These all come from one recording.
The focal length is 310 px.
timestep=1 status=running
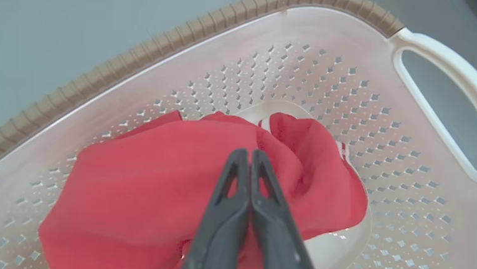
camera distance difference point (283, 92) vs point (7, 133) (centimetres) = 14.5
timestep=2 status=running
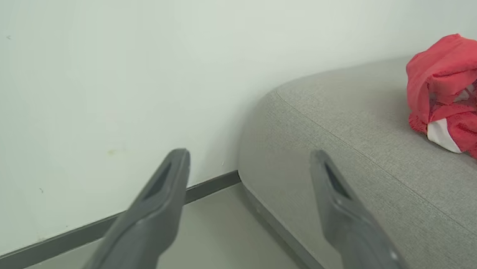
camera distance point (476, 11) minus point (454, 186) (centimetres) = 71.4
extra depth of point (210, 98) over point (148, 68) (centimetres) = 11.4
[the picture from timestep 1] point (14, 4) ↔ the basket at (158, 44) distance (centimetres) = 25.1
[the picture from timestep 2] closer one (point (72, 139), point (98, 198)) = point (72, 139)
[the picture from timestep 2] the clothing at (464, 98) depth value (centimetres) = 43.2
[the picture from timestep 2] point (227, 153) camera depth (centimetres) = 74.2
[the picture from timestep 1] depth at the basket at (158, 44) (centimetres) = 17.3
